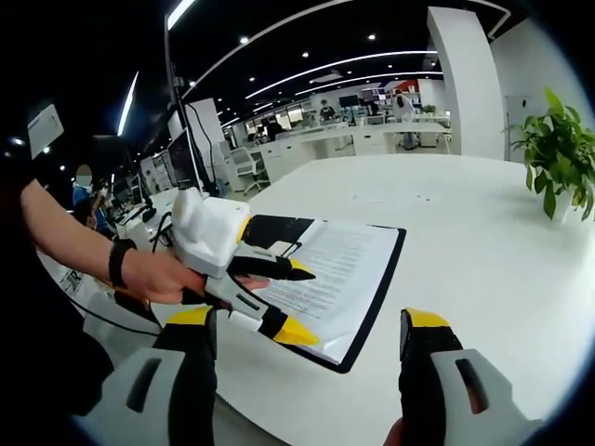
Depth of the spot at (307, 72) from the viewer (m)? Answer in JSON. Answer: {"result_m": 4.05}
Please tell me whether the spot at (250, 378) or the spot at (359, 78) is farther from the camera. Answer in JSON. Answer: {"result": "spot at (359, 78)"}
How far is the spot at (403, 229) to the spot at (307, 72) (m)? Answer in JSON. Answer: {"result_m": 5.53}
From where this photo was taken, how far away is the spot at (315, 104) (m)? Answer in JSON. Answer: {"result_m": 5.14}
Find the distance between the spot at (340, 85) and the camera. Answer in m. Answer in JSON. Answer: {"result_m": 4.93}
